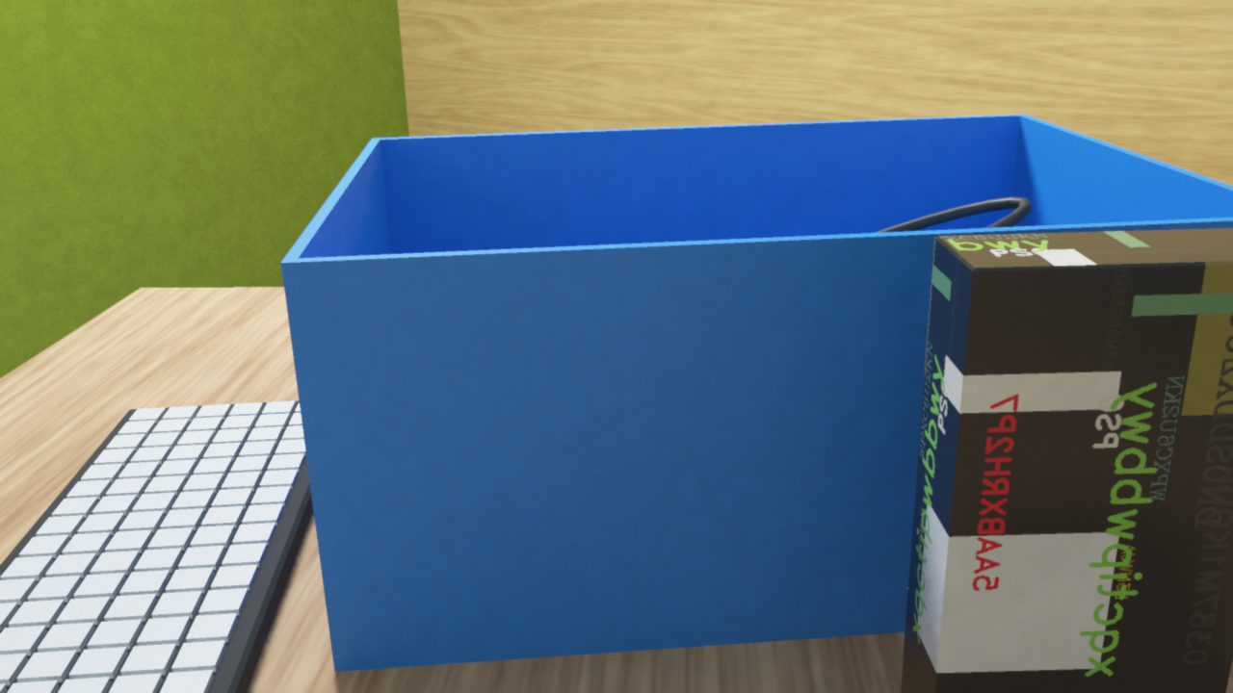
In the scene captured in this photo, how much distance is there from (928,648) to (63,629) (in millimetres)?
336

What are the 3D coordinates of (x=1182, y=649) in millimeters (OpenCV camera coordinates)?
(175, 94, 347)

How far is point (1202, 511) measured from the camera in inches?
13.01

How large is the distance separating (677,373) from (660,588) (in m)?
0.092

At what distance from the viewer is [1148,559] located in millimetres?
336

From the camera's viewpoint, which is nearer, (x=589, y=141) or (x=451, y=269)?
(x=451, y=269)

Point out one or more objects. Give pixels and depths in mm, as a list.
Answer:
- keyboard (160, 556): 503 mm

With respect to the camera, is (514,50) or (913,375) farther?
(514,50)

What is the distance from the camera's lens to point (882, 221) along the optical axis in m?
0.670

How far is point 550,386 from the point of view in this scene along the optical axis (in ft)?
1.360

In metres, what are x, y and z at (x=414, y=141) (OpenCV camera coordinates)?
(-0.114, -0.115, 0.632)

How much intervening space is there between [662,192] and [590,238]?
0.050 m

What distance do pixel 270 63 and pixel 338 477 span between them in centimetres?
352.7

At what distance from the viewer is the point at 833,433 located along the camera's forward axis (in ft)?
1.413

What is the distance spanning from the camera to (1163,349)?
313 mm

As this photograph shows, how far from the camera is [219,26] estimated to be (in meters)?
3.471

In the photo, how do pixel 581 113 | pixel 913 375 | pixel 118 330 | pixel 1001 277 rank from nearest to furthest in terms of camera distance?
pixel 1001 277 → pixel 913 375 → pixel 118 330 → pixel 581 113

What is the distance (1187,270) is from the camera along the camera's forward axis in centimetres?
30.5
